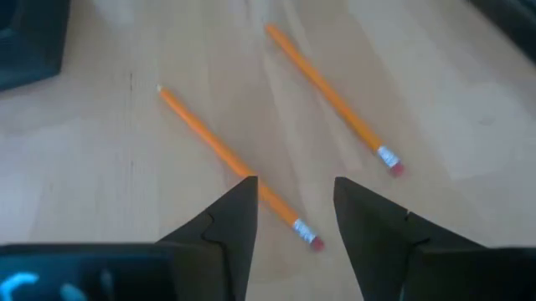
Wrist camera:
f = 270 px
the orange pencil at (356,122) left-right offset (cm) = 5 right
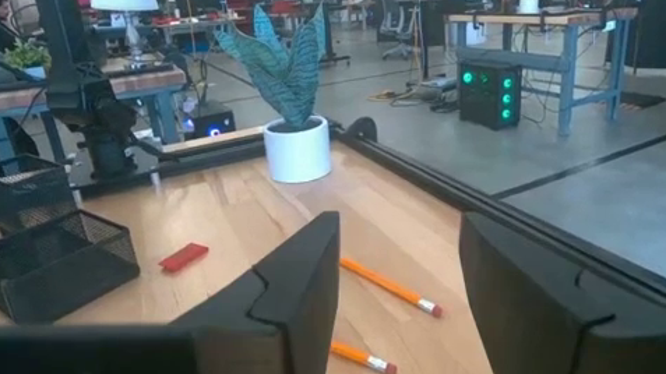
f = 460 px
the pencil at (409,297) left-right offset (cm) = 3 right
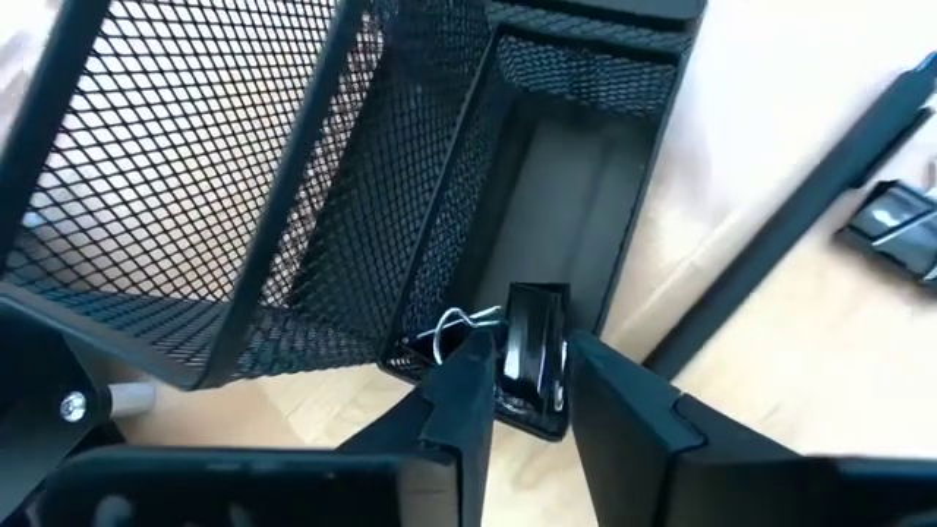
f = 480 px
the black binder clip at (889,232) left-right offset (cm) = 11 right
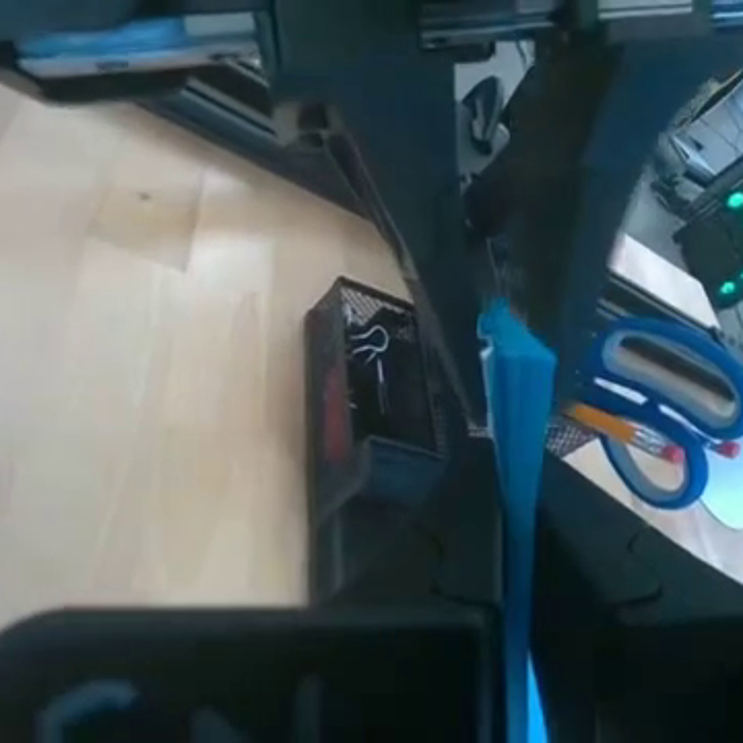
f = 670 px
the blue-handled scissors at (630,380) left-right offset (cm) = 7 right
